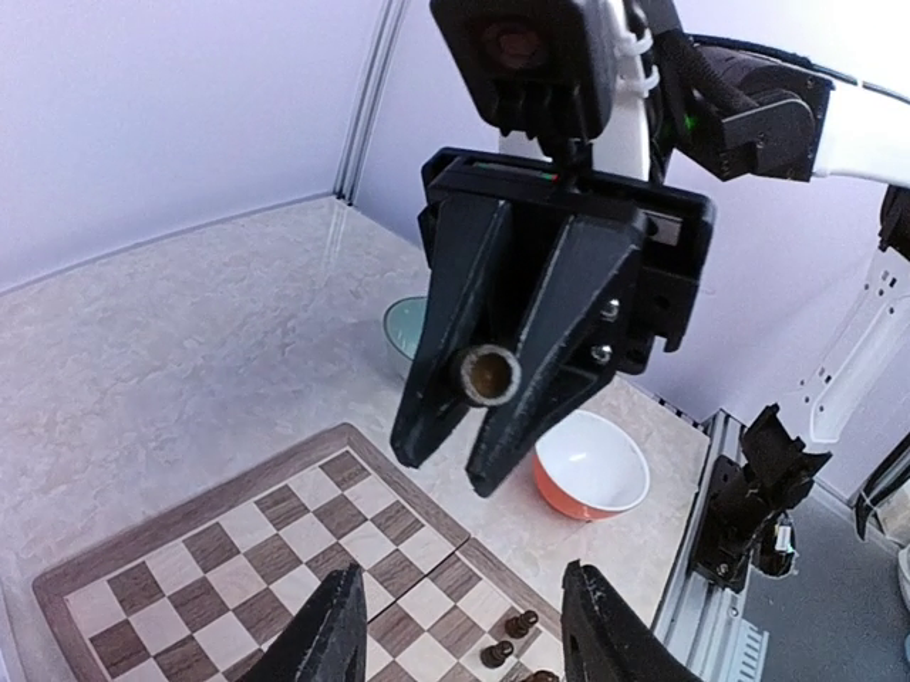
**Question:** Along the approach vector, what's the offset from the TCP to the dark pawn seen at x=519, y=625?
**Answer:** 4.8 in

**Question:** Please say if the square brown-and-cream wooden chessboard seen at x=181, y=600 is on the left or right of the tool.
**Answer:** Left

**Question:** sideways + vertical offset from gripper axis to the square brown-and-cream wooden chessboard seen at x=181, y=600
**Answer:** Left by 6.8 in / down by 6.6 in

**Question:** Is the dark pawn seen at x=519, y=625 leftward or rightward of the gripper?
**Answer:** Right

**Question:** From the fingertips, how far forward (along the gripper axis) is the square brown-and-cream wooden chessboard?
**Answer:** 3.7 in

